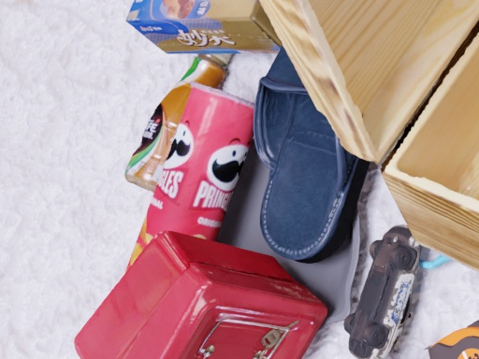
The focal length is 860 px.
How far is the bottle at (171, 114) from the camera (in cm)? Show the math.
Opposite edges: (217, 54), (131, 183)
Physical size ≈ 15.4 cm
Size in pixels = √((217 - 131)² + (183 - 54)²) = 155 px
Distance = focal length × physical size / size in pixels = 860 × 15.4 / 155 = 85.4 cm
